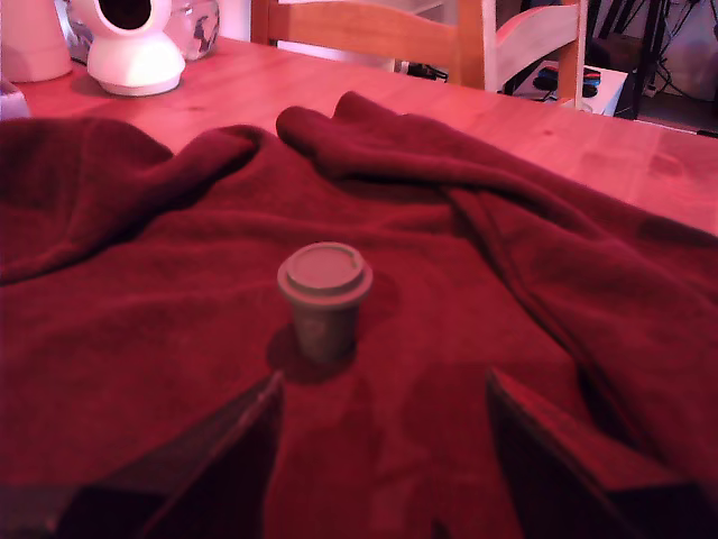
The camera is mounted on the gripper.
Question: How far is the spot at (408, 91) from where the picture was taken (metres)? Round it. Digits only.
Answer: 0.49

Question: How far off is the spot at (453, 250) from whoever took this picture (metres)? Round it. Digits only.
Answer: 0.26

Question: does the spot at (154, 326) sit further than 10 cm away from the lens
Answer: yes

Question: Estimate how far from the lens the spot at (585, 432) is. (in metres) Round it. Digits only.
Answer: 0.09

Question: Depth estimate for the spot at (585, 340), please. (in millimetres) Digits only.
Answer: 203

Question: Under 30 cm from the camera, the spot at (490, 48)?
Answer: no

